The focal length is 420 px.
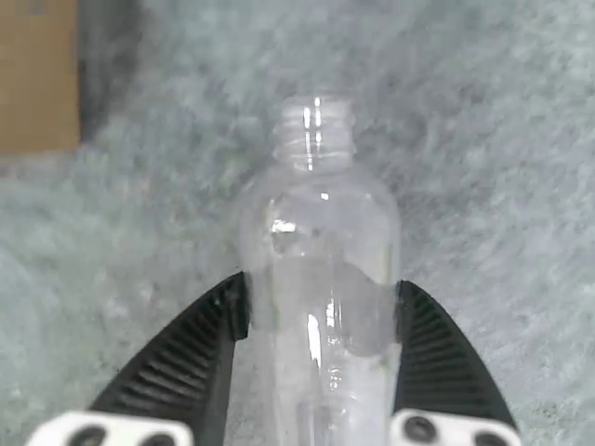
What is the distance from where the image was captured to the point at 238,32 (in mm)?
140

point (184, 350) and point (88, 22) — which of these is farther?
point (88, 22)

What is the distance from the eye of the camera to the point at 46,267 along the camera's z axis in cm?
14.5

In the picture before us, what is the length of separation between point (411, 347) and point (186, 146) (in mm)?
98

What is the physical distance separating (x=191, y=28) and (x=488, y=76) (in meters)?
0.107

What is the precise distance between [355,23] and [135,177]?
0.092 m

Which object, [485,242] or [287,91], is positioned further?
[485,242]

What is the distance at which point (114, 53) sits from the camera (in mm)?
135

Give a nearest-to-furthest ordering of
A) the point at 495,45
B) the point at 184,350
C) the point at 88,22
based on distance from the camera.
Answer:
the point at 184,350 < the point at 88,22 < the point at 495,45

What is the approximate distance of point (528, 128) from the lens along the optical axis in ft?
0.533

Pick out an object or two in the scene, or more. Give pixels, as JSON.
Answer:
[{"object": "cardboard box", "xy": [37, 75]}, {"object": "clear uncapped bottle", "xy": [316, 214]}]

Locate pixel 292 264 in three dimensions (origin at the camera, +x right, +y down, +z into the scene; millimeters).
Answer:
(-4, 13, 135)

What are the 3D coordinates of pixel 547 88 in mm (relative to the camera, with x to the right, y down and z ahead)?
(92, -52, 160)

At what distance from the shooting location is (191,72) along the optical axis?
14.0 cm

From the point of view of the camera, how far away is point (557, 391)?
0.190m

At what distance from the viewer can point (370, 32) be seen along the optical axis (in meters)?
0.146

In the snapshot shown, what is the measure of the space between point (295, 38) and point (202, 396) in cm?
11.5

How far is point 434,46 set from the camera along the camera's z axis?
5.93 inches
